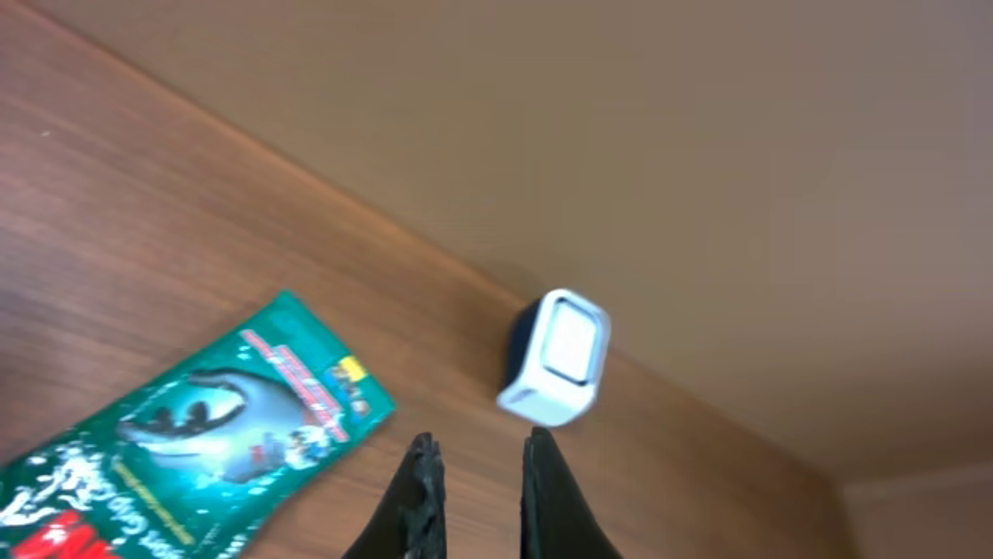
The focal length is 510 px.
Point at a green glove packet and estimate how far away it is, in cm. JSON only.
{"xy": [160, 482], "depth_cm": 30.8}
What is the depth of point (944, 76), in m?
0.37
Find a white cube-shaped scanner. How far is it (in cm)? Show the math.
Pixel: (560, 334)
Edges: (509, 347), (602, 368)
Apparent size = √((602 - 509)² + (368 - 347)²) = 95 px
Physical size ≈ 10.1 cm
Depth = focal length · physical size / apparent size = 510 · 10.1 / 95 = 54.2 cm
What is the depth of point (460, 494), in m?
0.45
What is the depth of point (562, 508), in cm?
6.6
